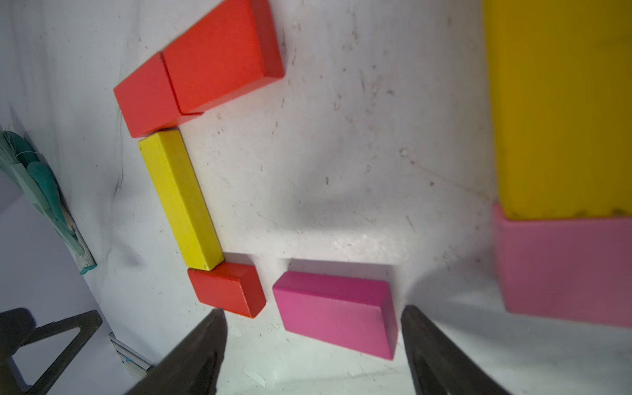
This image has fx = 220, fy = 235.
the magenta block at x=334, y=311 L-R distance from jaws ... 10 millimetres to the right
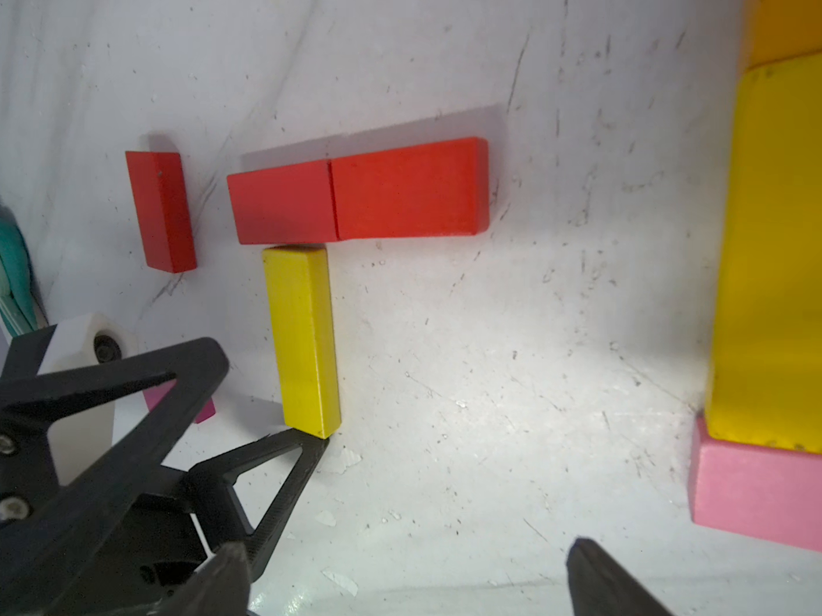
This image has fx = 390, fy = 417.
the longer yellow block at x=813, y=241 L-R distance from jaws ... 96 millimetres to the right
